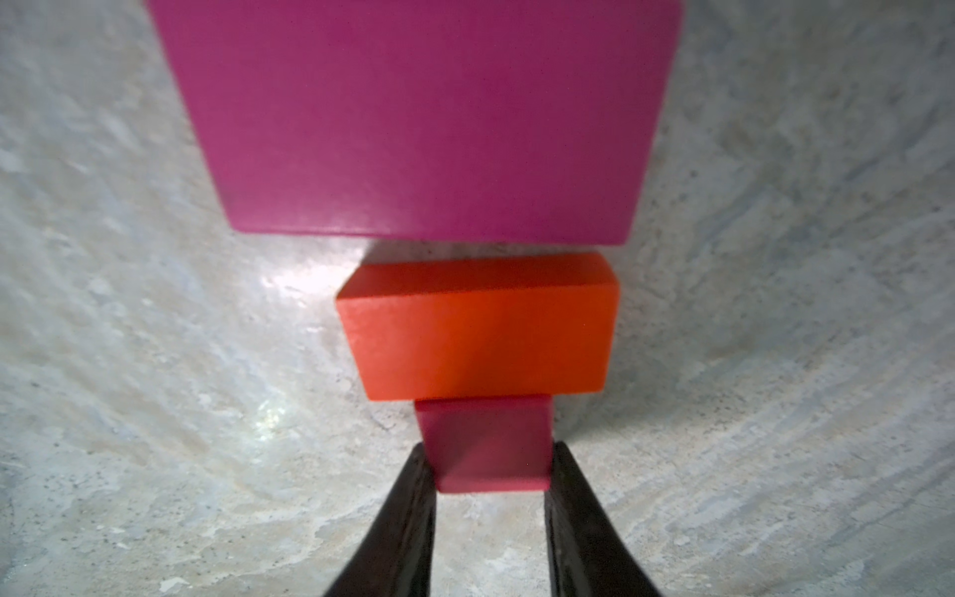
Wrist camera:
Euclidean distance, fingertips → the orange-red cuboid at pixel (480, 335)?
0.052 meters
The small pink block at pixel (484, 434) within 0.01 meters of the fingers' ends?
nope
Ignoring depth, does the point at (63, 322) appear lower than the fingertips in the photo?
nope
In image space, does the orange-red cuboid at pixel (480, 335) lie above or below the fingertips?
above
